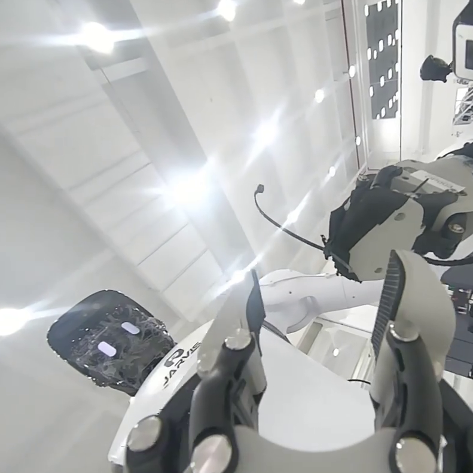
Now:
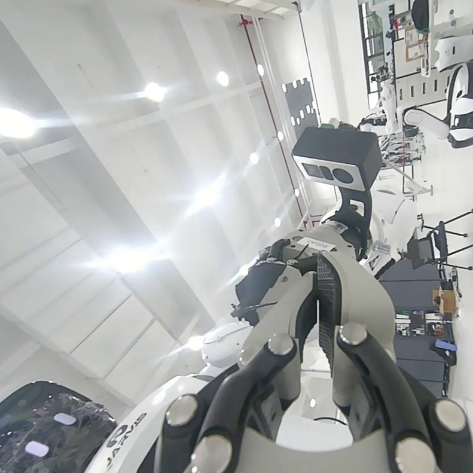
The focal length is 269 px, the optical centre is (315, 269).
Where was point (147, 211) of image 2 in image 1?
[209, 143]
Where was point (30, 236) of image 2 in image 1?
[108, 154]
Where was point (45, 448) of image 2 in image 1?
[114, 350]
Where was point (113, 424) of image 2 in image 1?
[171, 342]
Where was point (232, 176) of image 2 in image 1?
[293, 113]
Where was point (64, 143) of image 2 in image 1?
[140, 62]
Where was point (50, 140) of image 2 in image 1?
[127, 57]
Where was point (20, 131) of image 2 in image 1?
[102, 46]
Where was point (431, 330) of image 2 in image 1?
out of view
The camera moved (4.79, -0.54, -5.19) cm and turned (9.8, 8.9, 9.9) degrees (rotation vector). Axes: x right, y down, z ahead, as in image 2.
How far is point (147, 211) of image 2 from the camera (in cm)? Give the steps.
In image 1: (209, 143)
Lens distortion: small
Corrected for the turn = (209, 143) rotated by (-9.8, -8.9, -9.9) degrees = (148, 211)
Disparity in x = 148 − 147 = 1 px, too small to triangulate
Estimated depth ≈ 436.1 cm
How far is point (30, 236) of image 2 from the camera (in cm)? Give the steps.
In image 1: (108, 154)
Lens distortion: small
Corrected for the turn = (108, 154) rotated by (-9.8, -8.9, -9.9) degrees = (30, 236)
Disparity in x = 30 − 30 = 0 px, too small to triangulate
Estimated depth ≈ 326.7 cm
